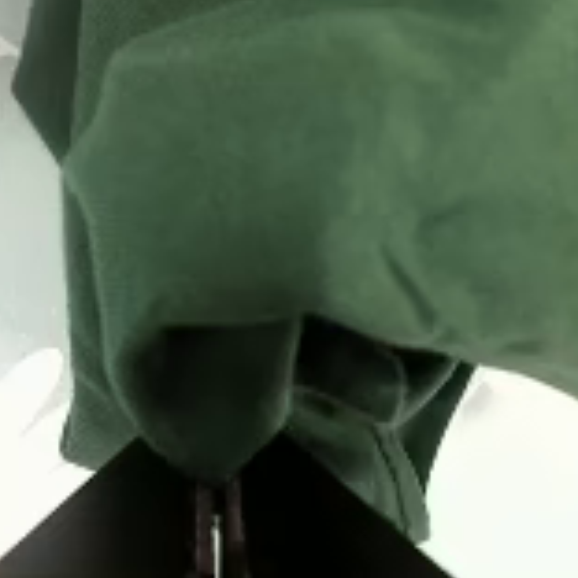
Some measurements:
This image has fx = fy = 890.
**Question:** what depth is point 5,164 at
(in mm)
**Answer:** 176 mm

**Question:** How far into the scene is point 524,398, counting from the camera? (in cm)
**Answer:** 31.9 cm

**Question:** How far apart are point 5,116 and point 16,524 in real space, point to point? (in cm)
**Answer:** 10.2 cm

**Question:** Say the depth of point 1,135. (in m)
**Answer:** 0.173 m

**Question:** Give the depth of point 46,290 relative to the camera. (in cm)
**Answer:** 19.3 cm

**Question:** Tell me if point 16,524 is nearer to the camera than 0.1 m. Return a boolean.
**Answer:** false

